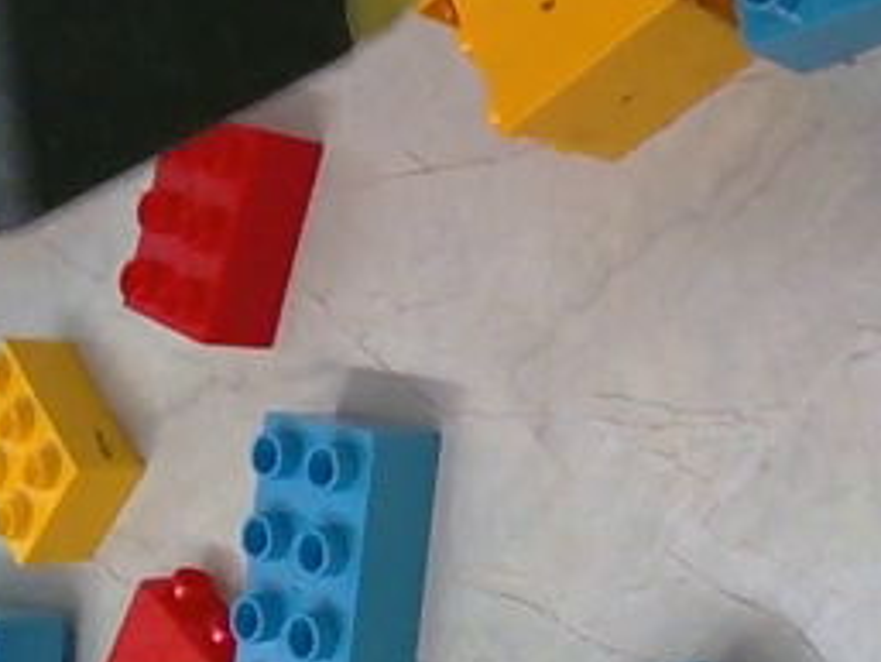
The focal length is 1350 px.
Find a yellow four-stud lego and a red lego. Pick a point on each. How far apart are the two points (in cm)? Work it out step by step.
Yellow four-stud lego: pixel (46, 447), depth ≈ 31.6 cm
Red lego: pixel (221, 234), depth ≈ 28.7 cm
Difference in the image plane ≈ 7.0 cm
Depth difference = 31.6 - 28.7 = 2.9 cm
Distance = √(difference in the image plane² + depth difference²) = √(7.0² + 2.9²) = 7.6 cm
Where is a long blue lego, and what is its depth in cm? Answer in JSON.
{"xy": [334, 581], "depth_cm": 25.6}
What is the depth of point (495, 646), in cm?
25.5
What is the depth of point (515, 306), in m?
0.262
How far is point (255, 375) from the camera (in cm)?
30.4
